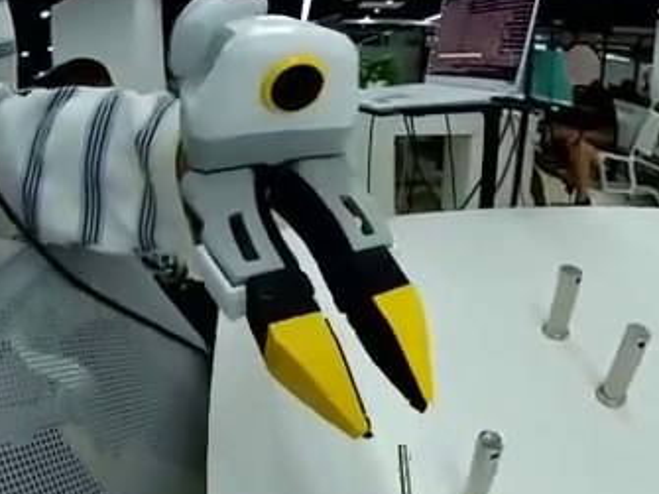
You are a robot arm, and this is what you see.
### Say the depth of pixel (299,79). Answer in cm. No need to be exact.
16cm

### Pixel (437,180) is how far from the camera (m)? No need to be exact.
2.38m

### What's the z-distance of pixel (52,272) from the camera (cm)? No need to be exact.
24cm

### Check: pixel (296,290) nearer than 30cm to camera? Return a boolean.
True

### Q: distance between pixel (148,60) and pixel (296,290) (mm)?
4657mm

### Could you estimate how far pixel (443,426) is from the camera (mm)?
248mm

